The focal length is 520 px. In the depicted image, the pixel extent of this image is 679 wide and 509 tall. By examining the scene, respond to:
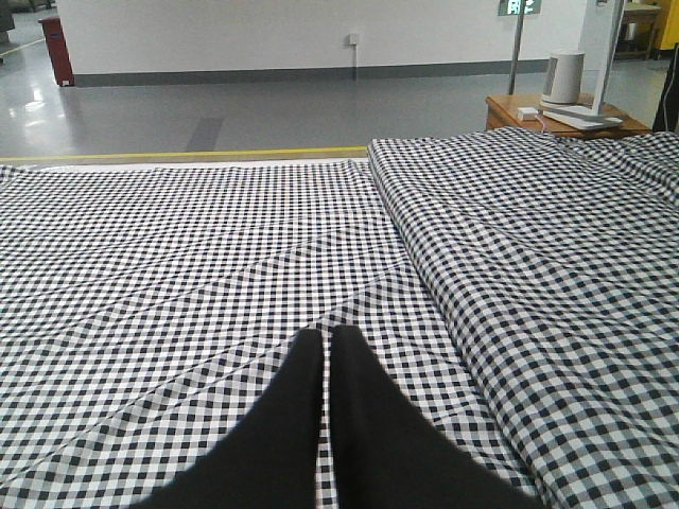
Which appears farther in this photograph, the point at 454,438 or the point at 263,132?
the point at 263,132

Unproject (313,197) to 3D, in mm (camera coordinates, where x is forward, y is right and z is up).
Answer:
(1280, -34, 88)

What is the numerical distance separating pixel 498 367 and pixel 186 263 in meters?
0.62

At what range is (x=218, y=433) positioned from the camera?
0.66 m

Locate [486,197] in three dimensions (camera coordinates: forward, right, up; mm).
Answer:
(1075, 326, 74)

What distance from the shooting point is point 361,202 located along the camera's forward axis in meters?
1.25

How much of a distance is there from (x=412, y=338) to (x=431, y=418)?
0.16m

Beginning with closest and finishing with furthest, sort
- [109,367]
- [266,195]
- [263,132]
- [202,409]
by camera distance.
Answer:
[202,409] < [109,367] < [266,195] < [263,132]

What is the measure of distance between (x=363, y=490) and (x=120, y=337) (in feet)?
2.78

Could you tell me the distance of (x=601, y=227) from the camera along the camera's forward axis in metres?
0.92

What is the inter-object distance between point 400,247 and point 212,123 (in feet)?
9.71

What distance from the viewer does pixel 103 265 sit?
1.03 m

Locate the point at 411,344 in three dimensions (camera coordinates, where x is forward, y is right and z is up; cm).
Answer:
(79.9, 12.8, -16.9)

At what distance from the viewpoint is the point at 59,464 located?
62.0 centimetres

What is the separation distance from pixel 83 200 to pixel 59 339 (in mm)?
564

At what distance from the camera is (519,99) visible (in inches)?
79.22

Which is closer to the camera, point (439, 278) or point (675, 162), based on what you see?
point (439, 278)

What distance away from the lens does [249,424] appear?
0.08 metres

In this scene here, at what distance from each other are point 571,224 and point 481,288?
11.09 inches

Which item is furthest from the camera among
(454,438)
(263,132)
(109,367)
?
(263,132)

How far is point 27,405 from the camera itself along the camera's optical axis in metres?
0.71

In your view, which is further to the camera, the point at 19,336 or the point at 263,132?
the point at 263,132

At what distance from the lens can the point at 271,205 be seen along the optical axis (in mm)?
1248
